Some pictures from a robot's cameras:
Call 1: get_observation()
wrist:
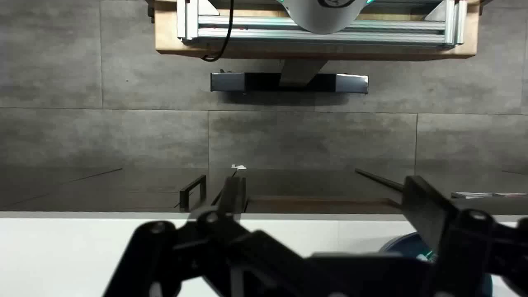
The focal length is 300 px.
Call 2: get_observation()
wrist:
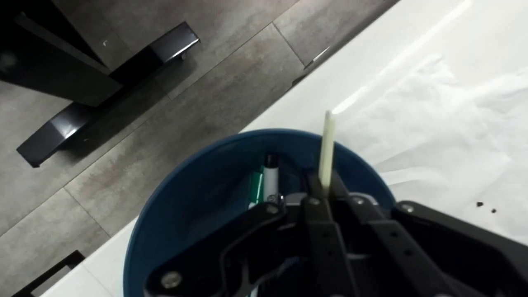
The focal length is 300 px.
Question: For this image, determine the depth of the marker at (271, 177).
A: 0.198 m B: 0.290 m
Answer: A

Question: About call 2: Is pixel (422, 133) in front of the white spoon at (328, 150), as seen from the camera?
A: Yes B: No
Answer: B

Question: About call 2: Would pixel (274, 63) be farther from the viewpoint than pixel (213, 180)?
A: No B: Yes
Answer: B

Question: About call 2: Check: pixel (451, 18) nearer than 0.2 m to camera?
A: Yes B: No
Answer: B

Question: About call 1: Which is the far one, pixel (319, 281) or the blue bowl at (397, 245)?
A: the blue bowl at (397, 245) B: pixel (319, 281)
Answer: A

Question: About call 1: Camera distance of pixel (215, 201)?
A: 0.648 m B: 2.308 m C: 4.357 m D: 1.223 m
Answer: A

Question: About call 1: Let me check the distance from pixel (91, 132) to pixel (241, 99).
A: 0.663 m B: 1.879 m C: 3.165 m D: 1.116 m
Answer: A

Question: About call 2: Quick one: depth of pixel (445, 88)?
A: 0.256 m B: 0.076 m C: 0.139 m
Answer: A

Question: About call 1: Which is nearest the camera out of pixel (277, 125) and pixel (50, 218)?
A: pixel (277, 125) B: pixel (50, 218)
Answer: B

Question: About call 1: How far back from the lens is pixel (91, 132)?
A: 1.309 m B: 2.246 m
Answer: A

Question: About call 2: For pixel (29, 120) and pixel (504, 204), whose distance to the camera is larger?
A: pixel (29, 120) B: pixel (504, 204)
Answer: A

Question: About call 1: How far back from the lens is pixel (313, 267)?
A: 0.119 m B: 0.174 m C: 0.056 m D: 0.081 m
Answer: D

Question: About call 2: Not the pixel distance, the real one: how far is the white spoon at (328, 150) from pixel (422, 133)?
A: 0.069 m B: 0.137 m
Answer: B

